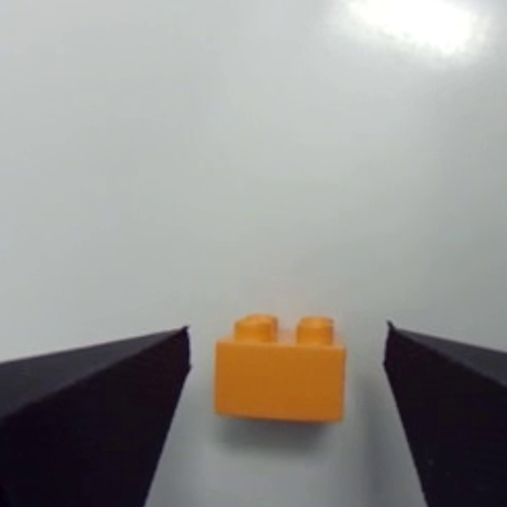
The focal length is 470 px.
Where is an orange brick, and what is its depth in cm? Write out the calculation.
Pixel: (279, 370)
Endpoints: (214, 365), (343, 370)
Size in the image = √((343 − 214)² + (370 − 365)²) = 129 px
True size ≈ 3.3 cm
Depth = focal length × true size ÷ size in the image = 470 × 3.3 ÷ 129 = 12.0 cm
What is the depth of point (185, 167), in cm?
14.9
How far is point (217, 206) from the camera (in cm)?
14.7
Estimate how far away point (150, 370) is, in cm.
9.7
